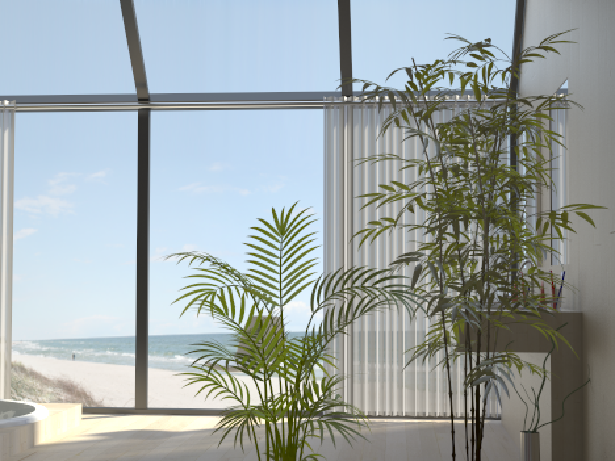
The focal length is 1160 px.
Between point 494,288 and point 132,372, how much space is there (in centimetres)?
1116

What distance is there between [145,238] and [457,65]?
1085 centimetres

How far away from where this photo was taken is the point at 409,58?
58.9ft

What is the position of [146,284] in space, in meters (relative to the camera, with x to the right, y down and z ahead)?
(-1.08, 0.36, 7.78)

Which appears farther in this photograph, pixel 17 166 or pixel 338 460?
pixel 17 166

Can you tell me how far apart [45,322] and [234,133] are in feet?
13.4

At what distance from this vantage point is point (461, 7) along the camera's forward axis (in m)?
17.8

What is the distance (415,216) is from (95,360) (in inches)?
434

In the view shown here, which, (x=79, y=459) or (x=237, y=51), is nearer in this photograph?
(x=79, y=459)

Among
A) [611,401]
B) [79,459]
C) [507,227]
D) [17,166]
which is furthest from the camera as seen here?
[17,166]

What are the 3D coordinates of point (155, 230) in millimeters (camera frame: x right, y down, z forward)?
(-2352, -1, 17941)

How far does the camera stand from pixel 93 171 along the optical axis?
58.3 feet

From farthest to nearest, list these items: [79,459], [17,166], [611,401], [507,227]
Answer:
[17,166], [79,459], [611,401], [507,227]

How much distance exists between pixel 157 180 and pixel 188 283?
5.45 feet

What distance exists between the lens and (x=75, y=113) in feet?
58.1

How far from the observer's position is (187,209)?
59.1 ft

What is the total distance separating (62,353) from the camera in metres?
17.5

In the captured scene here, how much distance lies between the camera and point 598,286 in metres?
4.59

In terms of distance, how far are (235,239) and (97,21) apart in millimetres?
3991

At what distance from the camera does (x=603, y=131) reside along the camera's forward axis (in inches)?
176

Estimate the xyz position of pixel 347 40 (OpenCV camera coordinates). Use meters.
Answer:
(0.25, -1.22, 7.41)

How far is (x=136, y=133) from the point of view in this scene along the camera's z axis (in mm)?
17944

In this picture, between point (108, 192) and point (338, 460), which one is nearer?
point (338, 460)
